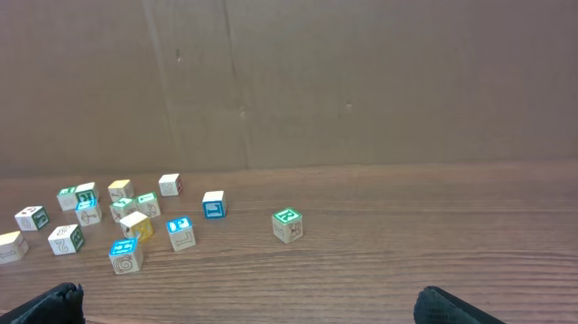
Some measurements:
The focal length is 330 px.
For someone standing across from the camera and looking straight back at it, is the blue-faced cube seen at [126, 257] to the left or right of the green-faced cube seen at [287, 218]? right
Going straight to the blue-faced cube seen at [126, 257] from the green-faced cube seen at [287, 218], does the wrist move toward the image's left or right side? left
